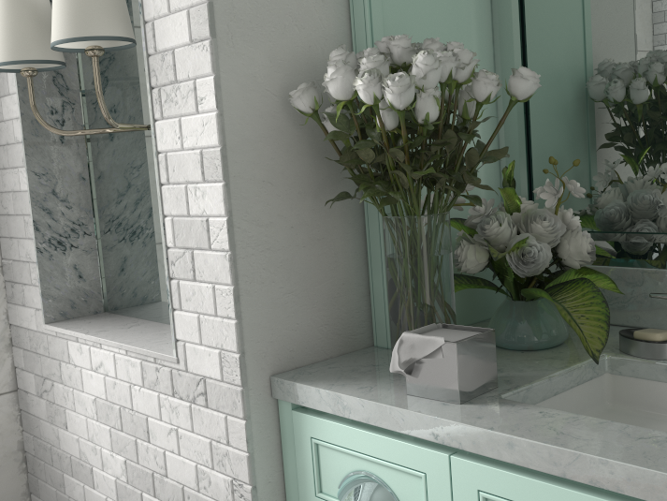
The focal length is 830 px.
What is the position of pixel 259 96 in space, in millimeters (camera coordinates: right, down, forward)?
(-145, -301, 1621)

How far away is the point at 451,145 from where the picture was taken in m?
1.51

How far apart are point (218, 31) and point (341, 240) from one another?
0.51 meters

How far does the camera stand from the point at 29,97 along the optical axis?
2086mm

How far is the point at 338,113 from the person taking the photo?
1486 mm

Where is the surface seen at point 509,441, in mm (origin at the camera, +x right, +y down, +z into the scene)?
(260, 283, 1232)

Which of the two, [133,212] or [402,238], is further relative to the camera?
[133,212]

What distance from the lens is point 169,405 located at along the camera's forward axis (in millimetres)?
1840

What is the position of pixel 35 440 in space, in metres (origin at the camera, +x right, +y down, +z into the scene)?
(-0.90, 0.57, 2.48)

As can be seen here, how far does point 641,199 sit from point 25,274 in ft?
5.44

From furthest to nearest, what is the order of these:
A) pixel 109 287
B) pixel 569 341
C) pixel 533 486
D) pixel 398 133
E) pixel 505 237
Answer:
pixel 109 287 > pixel 569 341 > pixel 505 237 > pixel 398 133 > pixel 533 486

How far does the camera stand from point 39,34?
79.2 inches

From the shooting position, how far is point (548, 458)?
118cm

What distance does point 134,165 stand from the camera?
2184 millimetres

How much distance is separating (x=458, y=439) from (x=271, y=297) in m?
0.52

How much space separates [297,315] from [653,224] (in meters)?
0.79

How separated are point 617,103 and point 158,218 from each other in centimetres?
114

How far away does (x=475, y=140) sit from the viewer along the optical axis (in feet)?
6.50

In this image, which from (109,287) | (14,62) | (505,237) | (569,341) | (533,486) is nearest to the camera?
(533,486)

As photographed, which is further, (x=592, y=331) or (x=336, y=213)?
(x=336, y=213)

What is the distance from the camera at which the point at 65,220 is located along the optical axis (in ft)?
7.65

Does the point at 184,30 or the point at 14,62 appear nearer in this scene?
the point at 184,30

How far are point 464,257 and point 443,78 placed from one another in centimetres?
40
